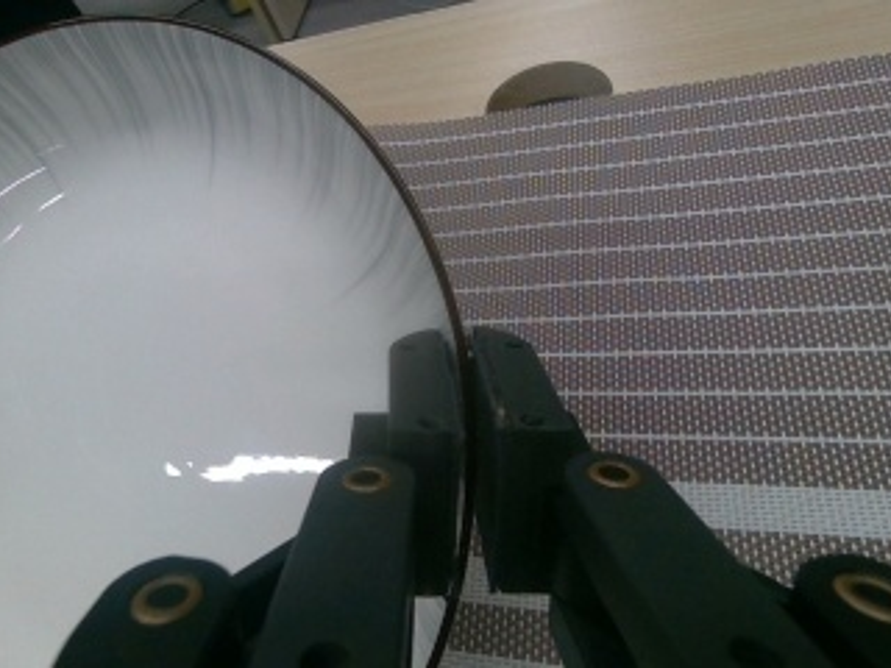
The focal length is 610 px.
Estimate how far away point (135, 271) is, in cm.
16.3
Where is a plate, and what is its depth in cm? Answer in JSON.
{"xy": [115, 346], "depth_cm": 16.6}
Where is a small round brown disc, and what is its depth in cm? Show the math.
Location: (544, 87)
Endpoints: (493, 91), (606, 74)
Apparent span = √((606 − 493)² + (91 − 74)²) = 114 px
True span ≈ 4.6 cm
Distance from the camera = focal length × true span / apparent span = 610 × 4.6 / 114 = 24.6 cm
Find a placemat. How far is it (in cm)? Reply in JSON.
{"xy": [755, 279], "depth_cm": 17.8}
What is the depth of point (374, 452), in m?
0.080
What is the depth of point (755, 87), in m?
0.215
